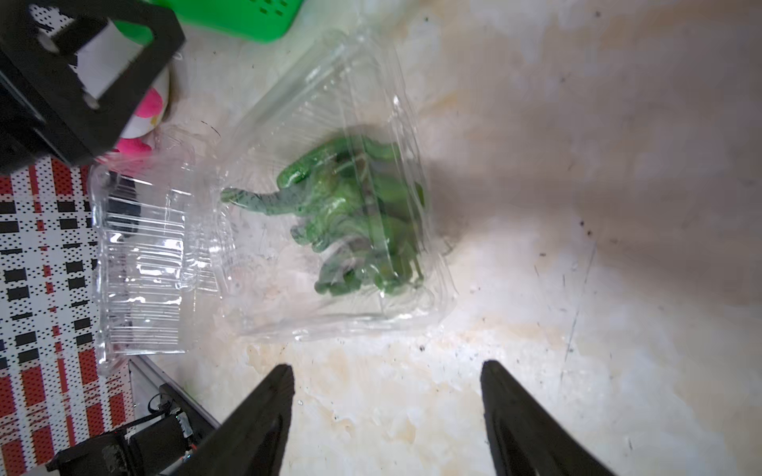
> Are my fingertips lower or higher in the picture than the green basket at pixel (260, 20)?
Lower.
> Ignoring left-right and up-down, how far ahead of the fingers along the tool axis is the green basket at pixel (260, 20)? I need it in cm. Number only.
19.1
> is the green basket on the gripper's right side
No.
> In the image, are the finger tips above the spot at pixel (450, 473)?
Yes.
